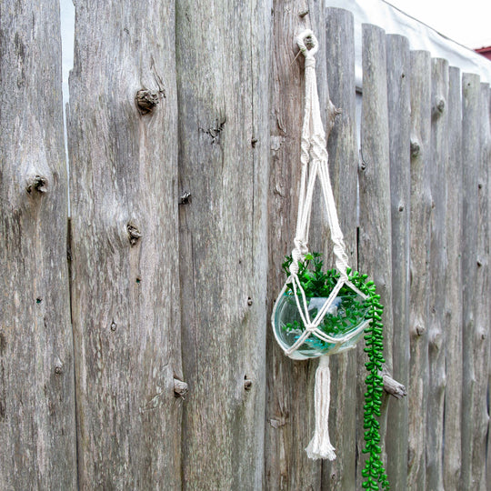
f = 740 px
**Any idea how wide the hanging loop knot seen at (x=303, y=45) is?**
0.04 m

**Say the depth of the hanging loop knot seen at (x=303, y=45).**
1.34 m

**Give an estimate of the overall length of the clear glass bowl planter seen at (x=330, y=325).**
0.16 m

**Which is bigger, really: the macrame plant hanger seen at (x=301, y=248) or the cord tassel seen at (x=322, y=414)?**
the macrame plant hanger

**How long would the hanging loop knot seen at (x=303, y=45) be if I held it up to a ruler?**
0.07 m

